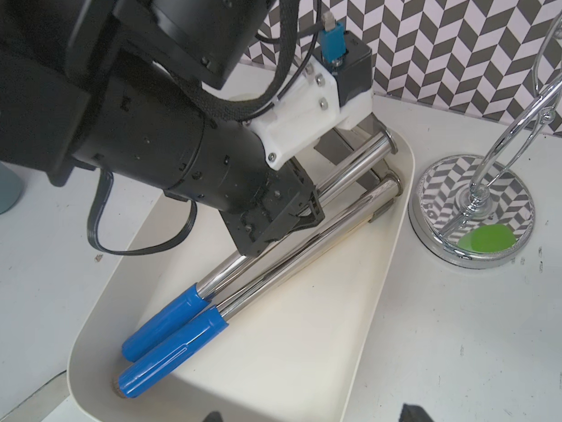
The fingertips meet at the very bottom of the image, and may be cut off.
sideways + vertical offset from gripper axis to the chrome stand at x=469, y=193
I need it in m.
Shift 0.226 meters to the right and 0.029 meters down.
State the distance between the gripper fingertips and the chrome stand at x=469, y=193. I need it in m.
It measures 0.385 meters.
